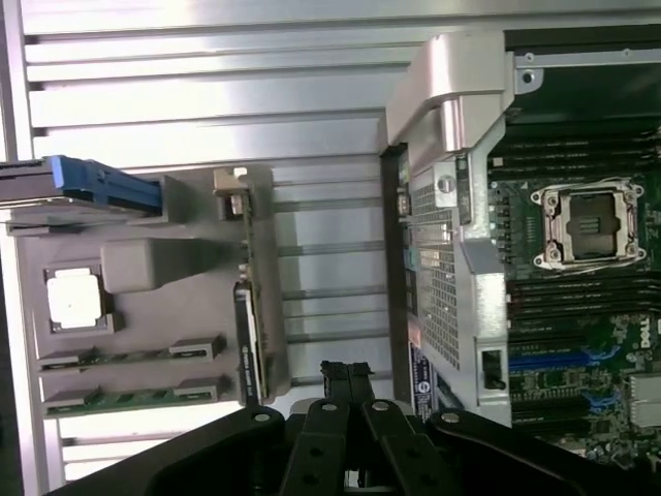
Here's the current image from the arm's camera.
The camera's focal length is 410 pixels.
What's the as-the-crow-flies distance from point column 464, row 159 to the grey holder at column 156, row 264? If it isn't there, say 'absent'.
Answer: ~7 inches.
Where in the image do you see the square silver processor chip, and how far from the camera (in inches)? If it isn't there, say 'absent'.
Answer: column 73, row 301, 13 inches
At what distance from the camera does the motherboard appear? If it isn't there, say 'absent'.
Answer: ~14 inches.
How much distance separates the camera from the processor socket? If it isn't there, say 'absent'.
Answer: ~14 inches.
